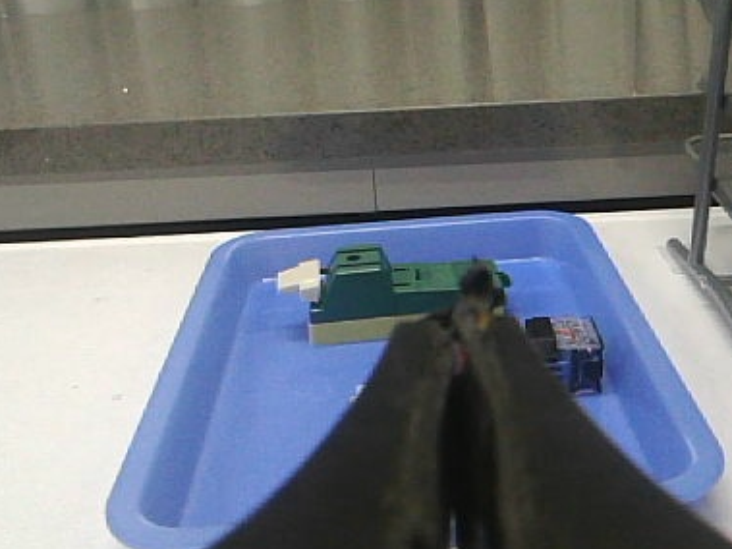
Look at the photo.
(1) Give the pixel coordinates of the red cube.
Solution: not found
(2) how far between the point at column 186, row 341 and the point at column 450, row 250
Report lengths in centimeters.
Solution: 20.8 centimetres
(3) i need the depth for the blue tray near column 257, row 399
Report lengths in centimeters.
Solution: 53.9 centimetres
